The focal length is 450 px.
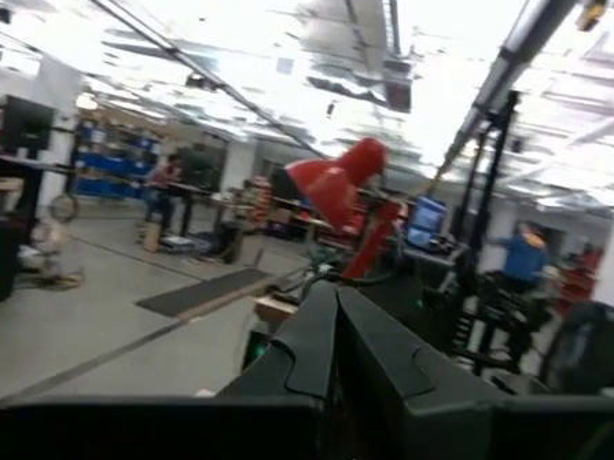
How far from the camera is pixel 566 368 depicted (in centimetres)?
245.0

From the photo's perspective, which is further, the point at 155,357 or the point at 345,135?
the point at 345,135

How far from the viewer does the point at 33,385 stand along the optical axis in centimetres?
229.4

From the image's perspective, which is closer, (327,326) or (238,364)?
(327,326)

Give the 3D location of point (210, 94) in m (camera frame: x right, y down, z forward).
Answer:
(-1.231, -1.739, 5.670)

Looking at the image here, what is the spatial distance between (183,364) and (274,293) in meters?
1.275

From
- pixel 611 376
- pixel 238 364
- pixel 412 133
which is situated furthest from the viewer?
pixel 412 133

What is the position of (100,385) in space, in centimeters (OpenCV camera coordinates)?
(-116.1, 87.4, 247.1)

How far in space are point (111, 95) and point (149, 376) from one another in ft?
13.880

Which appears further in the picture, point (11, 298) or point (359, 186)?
point (11, 298)

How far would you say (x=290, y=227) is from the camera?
634.7 cm

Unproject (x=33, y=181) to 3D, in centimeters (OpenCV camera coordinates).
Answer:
(-254.6, -44.8, 408.0)

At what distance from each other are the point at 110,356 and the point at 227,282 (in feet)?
7.694

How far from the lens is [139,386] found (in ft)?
8.384

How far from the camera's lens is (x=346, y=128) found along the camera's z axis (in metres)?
5.496

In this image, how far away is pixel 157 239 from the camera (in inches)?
228.42

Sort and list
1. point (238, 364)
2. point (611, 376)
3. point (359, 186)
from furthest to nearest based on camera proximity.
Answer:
point (238, 364)
point (611, 376)
point (359, 186)

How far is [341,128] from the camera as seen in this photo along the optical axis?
550.5 cm

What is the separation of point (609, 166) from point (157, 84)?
5.302 metres

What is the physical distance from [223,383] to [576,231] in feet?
13.916

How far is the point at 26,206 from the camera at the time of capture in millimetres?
3983

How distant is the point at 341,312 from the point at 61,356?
10.152 ft

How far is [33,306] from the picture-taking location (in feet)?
10.776
